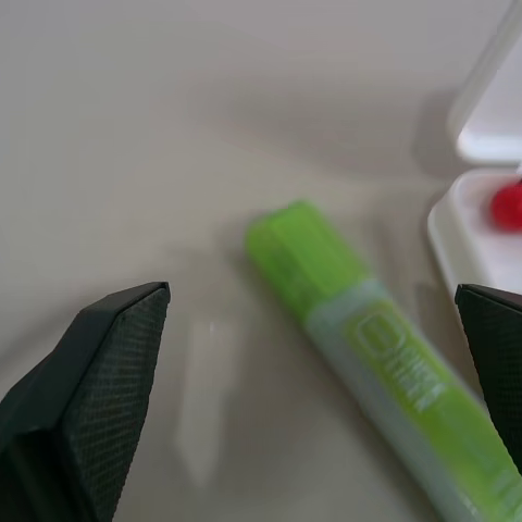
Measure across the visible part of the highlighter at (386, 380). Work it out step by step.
Physical size ~ 2.5 cm
Edges: (358, 402), (432, 346)
Apparent size = sqrt((432 - 358)**2 + (402 - 346)**2) = 93 px
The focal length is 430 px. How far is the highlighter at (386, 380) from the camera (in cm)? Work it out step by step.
Distance = focal length * physical size / apparent size = 430 * 2.5 / 93 = 11.6 cm
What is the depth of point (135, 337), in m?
0.081
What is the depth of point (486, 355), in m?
0.088
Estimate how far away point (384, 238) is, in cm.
14.5
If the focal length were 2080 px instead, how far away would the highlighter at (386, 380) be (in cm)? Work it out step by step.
Distance = focal length * physical size / apparent size = 2080 * 2.5 / 93 = 55.9 cm
